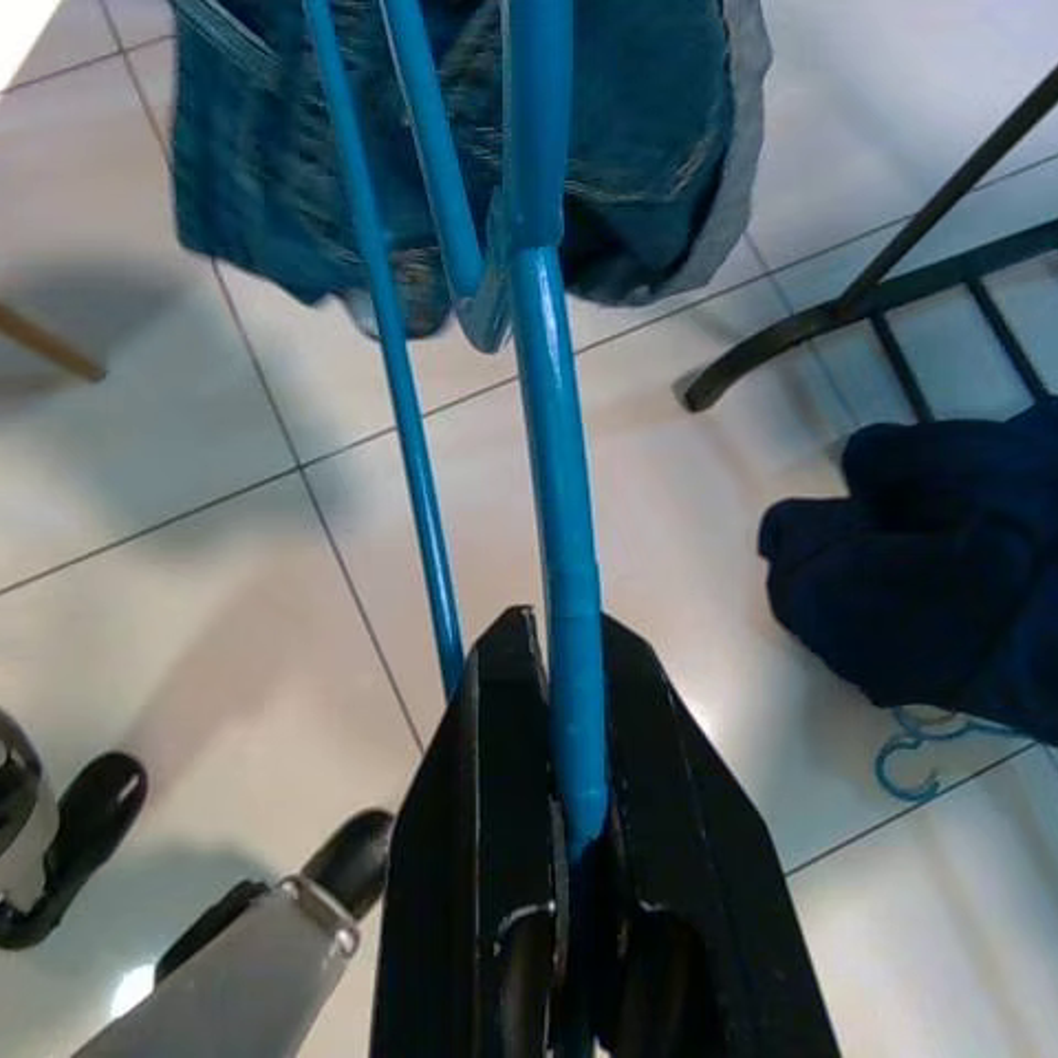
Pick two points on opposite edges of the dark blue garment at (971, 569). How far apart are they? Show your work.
True span: about 25.2 cm
Opposite edges: (949, 421), (995, 720)
Apparent span = sqrt((995 - 949)^2 + (720 - 421)^2) = 303 px
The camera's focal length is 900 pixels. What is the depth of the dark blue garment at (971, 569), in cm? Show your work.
Distance from the camera = focal length * true span / apparent span = 900 * 25.2 / 303 = 74.9 cm
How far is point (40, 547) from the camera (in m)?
0.865
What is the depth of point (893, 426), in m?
0.824
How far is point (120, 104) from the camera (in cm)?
95.2
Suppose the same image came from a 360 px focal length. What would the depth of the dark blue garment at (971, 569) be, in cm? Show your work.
Distance from the camera = focal length * true span / apparent span = 360 * 25.2 / 303 = 29.9 cm
